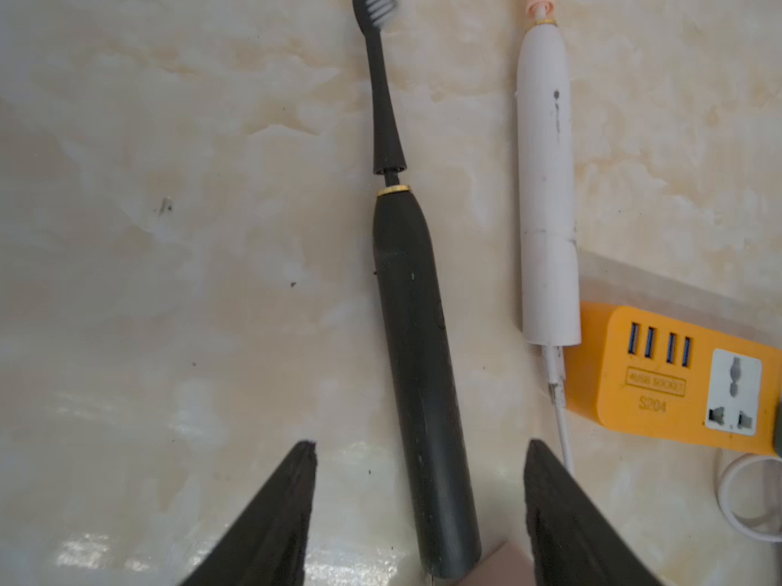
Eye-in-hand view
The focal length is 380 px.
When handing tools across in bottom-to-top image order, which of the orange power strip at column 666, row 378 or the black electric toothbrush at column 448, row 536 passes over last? The orange power strip
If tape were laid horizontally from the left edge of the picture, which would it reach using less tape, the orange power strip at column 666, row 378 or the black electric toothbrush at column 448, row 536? The black electric toothbrush
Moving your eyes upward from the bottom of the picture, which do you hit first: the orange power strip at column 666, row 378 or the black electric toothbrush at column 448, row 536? The black electric toothbrush
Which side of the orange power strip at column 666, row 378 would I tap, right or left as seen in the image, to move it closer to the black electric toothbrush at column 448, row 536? Right
